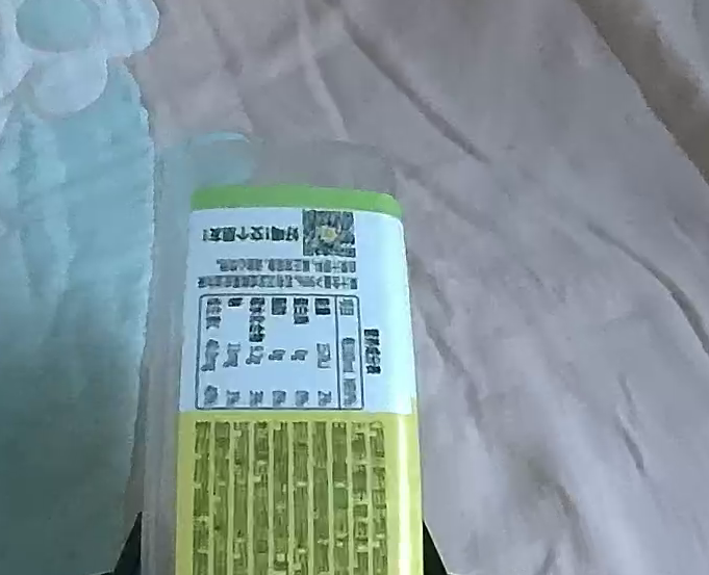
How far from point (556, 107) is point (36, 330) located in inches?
9.19

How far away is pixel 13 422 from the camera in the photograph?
0.17m

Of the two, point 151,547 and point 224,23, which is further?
point 224,23

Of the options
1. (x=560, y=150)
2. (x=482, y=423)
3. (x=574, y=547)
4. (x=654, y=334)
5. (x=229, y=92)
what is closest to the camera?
(x=574, y=547)

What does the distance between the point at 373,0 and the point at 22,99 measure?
181 mm

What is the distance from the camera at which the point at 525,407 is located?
7.18 inches

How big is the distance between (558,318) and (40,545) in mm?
173

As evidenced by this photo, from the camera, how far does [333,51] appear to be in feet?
0.98

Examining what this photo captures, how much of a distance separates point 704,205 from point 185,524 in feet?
0.83

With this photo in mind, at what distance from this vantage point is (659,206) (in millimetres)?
246

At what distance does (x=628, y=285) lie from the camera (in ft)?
0.72

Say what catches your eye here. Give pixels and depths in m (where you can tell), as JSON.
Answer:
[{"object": "towel", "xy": [641, 307], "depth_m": 0.211}, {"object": "clear plastic bottle", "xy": [298, 515]}]

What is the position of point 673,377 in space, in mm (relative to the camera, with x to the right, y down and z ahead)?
(105, 26, 191)

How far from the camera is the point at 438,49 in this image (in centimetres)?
29.1

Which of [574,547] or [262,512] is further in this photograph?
[574,547]

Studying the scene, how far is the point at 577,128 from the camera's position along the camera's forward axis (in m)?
0.27

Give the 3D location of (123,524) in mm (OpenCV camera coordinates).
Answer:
(-61, 62, 154)

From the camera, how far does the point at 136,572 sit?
0.287ft
